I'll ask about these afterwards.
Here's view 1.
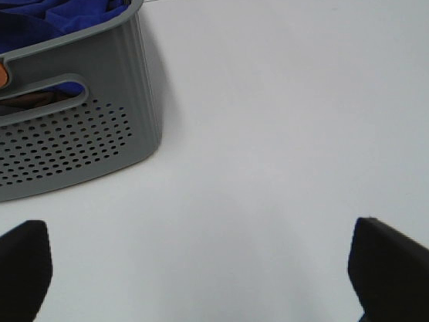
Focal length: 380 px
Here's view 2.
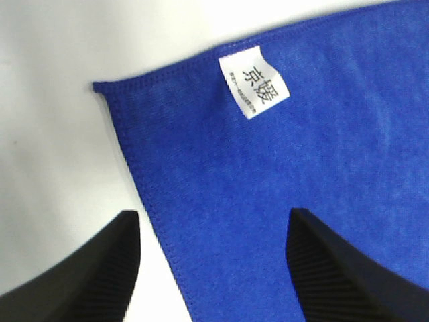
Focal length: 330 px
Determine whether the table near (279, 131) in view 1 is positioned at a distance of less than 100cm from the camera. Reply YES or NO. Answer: YES.
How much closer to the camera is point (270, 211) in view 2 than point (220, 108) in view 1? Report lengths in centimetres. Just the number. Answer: 30.3
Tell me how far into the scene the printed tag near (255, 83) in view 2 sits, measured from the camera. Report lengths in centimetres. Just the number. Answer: 17.0
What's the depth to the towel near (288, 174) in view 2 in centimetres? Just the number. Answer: 20.4
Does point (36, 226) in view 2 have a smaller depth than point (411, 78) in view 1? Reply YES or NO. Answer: YES.
